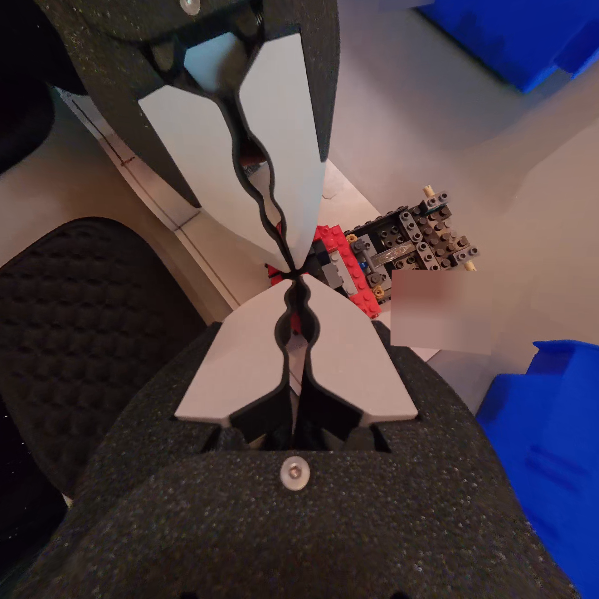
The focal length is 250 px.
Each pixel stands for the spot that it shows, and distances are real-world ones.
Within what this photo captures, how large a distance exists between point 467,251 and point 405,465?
152mm

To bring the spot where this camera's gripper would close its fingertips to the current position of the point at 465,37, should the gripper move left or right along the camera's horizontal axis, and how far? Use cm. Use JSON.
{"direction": "right", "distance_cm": 12.9}

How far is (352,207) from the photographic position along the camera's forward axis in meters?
0.187

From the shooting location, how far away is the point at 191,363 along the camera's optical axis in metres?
0.079

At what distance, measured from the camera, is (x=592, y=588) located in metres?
0.069

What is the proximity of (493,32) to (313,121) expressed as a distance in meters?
0.192

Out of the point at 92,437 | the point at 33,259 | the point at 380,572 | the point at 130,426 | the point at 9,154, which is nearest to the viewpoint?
the point at 380,572

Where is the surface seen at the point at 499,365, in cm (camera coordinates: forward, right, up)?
(16.4, 13.1, -4.3)

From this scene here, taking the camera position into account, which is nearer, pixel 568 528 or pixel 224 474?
pixel 224 474

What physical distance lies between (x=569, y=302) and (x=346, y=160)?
18.3 centimetres

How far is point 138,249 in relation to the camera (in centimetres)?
17.8

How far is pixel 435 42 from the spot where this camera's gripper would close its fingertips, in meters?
0.239

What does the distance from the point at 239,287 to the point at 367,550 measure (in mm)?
159

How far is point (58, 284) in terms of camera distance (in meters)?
0.170

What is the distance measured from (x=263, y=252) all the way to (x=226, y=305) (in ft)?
0.224

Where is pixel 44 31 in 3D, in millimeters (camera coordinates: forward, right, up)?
(144, -146, 154)

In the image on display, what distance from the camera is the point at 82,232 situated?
0.176 meters

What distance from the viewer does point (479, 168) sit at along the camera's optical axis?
7.37 inches

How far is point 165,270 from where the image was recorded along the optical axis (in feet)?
0.600

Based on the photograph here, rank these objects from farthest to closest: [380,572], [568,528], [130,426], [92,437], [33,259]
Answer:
[33,259] > [92,437] > [568,528] > [130,426] > [380,572]

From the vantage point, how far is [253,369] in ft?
0.250

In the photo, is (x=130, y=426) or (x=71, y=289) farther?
(x=71, y=289)

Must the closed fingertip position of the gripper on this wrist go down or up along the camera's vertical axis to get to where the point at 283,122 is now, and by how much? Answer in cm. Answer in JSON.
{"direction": "up", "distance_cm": 6.0}

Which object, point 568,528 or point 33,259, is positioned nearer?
point 568,528

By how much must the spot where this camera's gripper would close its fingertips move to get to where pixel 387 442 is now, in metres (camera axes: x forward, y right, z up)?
(-0.085, 0.022, -0.043)

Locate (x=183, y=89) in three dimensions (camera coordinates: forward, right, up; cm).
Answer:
(9.1, -4.2, 7.6)

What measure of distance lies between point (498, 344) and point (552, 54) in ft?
0.616
